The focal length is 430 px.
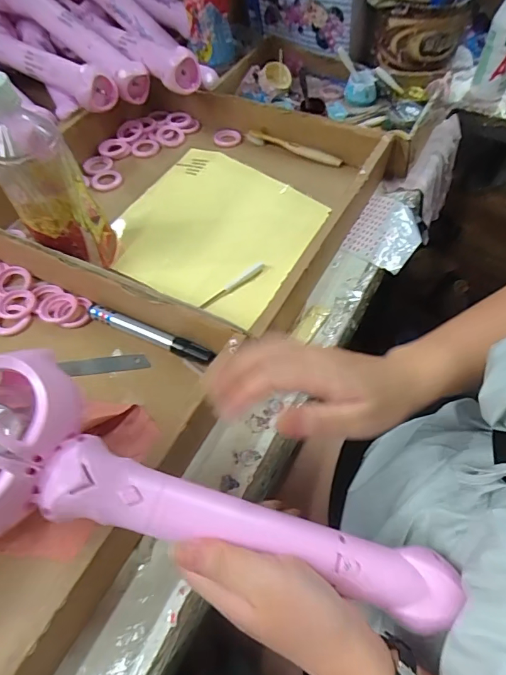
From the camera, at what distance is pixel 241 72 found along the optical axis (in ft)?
2.093

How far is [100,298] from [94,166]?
242 millimetres

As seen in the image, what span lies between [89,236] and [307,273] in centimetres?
21.9

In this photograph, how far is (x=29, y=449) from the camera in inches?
9.40

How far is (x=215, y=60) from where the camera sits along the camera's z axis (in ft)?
2.163

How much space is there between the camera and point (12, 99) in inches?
13.89

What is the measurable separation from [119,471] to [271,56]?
2.289 feet

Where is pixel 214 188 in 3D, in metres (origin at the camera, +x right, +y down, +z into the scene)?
(-0.044, -0.174, 0.530)

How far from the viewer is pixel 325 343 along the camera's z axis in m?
0.430

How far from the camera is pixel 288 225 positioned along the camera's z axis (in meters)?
0.506

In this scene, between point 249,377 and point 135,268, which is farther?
point 135,268

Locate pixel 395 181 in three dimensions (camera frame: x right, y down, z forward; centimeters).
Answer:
(18.2, -19.7, 55.8)

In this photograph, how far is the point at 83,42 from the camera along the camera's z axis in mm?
600

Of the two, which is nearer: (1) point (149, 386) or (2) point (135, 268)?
(1) point (149, 386)

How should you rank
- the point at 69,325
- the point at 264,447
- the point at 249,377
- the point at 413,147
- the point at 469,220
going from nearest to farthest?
1. the point at 249,377
2. the point at 264,447
3. the point at 69,325
4. the point at 413,147
5. the point at 469,220

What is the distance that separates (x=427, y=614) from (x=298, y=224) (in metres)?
0.398

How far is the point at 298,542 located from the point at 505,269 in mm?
920

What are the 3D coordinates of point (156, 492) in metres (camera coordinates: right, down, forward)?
(-0.058, 0.094, 0.259)

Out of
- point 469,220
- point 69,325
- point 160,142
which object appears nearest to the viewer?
point 69,325

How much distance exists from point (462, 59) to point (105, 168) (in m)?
0.598

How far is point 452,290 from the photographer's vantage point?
0.971m

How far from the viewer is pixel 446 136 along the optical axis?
2.037 feet
